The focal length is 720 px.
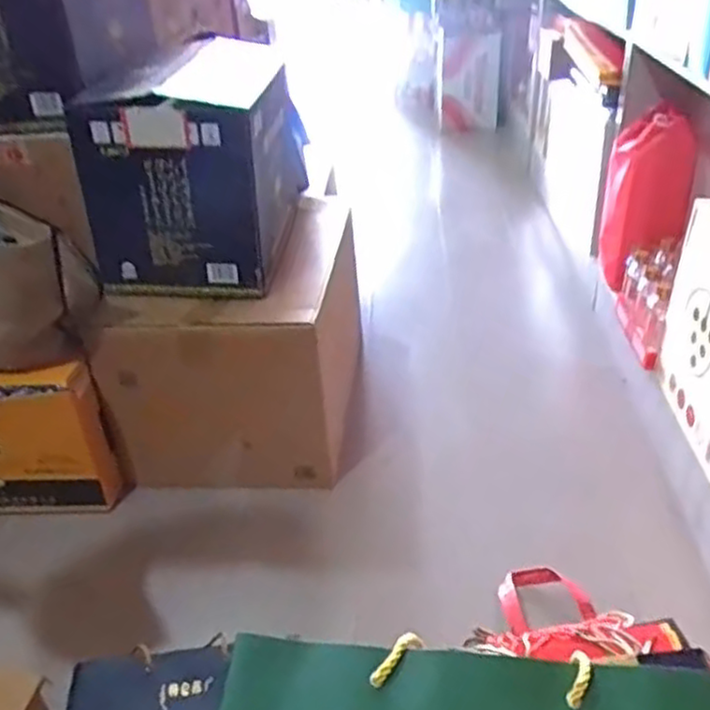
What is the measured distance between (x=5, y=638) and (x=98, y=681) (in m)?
0.33

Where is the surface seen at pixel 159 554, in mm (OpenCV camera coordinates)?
(-316, 322, 1166)

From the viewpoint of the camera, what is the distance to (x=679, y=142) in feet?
4.43

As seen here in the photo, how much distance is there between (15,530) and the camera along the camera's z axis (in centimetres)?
130.3

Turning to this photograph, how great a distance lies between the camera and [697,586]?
1.05 metres

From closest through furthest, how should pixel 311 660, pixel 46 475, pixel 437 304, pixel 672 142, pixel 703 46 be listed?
pixel 311 660
pixel 703 46
pixel 46 475
pixel 672 142
pixel 437 304

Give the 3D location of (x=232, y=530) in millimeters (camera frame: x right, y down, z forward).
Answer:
(-199, 285, 1171)

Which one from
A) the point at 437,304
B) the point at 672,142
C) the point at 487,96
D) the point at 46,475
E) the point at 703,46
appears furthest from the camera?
the point at 487,96

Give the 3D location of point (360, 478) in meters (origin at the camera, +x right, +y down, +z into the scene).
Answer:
(0.009, 0.205, 1.199)

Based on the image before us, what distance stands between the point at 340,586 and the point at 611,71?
3.614 ft

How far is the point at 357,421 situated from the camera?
1403 mm

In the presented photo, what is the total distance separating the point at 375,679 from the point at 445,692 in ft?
0.14

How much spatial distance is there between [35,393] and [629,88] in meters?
1.20

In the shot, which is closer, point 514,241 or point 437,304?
point 437,304

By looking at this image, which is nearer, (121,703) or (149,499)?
(121,703)

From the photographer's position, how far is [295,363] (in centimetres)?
124.4

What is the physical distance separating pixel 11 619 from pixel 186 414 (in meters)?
0.40

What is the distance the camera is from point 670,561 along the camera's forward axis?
1.09 m

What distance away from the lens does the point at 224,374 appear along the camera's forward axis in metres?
1.19

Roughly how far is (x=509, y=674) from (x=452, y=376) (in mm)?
1139

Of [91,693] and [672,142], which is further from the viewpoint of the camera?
[672,142]

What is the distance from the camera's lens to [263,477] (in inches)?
52.74

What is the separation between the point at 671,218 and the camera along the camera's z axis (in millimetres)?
1413
